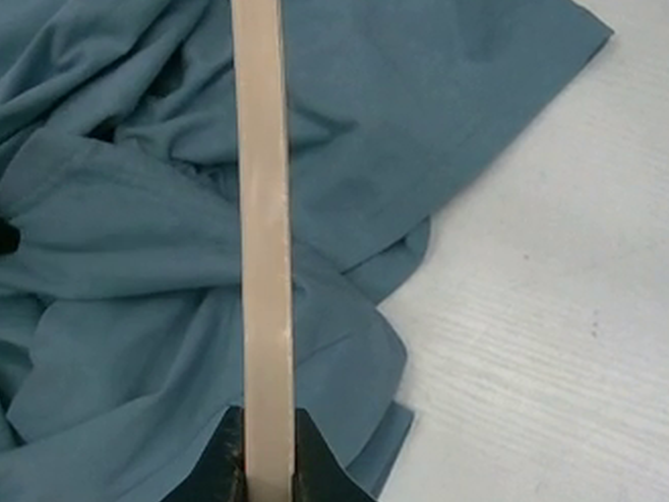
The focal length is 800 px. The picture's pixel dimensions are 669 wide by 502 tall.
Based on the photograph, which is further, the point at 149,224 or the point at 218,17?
the point at 218,17

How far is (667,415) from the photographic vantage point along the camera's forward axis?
0.37 meters

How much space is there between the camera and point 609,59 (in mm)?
420

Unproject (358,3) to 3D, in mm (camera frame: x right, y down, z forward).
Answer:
(11, -124, 412)

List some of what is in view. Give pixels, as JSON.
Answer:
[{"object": "hanger", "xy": [251, 116]}]

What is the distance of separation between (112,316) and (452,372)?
16.5 cm

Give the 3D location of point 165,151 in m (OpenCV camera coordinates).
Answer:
(-0.084, -0.049, 0.396)

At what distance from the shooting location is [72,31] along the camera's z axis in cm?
40.5

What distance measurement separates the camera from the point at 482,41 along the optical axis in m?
0.42

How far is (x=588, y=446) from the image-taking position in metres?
0.37

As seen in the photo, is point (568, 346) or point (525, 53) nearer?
point (568, 346)

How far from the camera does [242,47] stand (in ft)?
0.38

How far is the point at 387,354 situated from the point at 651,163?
6.29 inches

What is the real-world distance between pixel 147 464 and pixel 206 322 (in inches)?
2.97

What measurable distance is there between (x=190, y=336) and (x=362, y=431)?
9.3 centimetres

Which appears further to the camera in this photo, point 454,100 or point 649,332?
point 454,100

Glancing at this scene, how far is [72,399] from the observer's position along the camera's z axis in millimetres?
375

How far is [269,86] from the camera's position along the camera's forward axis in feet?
0.38
